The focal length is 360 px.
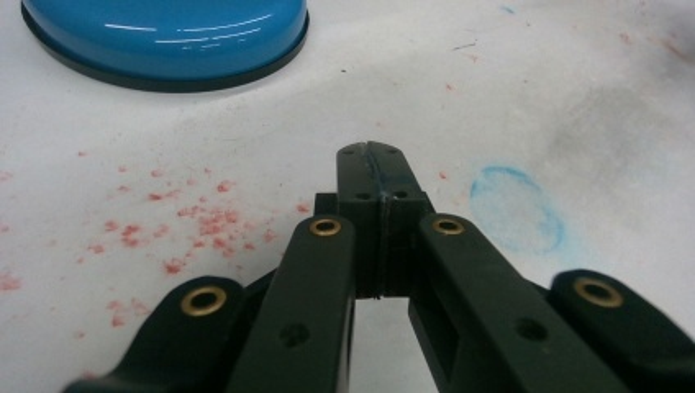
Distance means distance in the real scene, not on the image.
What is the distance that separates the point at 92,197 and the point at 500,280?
0.460ft

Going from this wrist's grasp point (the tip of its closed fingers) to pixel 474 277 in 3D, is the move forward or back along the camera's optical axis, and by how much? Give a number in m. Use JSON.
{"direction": "back", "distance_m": 0.045}

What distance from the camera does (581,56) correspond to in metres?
0.27

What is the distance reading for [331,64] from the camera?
20.5 centimetres

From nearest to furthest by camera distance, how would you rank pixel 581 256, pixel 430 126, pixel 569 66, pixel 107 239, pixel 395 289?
pixel 395 289 → pixel 107 239 → pixel 581 256 → pixel 430 126 → pixel 569 66

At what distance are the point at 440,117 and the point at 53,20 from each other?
0.610 ft

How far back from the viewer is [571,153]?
0.650 feet

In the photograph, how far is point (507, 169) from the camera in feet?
0.59

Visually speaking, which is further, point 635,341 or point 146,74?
point 146,74

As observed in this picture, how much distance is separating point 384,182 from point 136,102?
131 millimetres

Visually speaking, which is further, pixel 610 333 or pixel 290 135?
pixel 290 135

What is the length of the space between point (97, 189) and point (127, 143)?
24 millimetres

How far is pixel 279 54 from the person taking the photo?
19.0 centimetres

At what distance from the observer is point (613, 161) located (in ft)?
0.66

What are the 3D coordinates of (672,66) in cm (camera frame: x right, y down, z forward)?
(26.2, -10.5, 28.5)

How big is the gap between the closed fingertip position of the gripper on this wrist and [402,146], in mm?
75

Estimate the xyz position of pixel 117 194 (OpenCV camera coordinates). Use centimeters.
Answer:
(-8.7, -0.1, 13.4)

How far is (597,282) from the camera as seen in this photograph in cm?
6.3

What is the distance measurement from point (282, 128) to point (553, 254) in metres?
0.14

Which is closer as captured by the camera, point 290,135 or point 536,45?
point 290,135

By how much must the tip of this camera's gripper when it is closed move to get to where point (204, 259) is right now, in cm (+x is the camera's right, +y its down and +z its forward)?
(-5.6, 2.7, 1.8)

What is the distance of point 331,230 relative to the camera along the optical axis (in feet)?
0.27

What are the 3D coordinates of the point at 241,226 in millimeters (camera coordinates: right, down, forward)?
(-40, 11, 136)

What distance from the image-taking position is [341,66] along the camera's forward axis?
8.09 inches

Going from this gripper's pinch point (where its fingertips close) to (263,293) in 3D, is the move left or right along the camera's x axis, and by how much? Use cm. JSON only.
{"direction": "left", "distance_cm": 2.1}

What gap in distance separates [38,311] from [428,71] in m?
0.21

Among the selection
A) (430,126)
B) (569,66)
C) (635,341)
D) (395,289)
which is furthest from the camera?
(569,66)
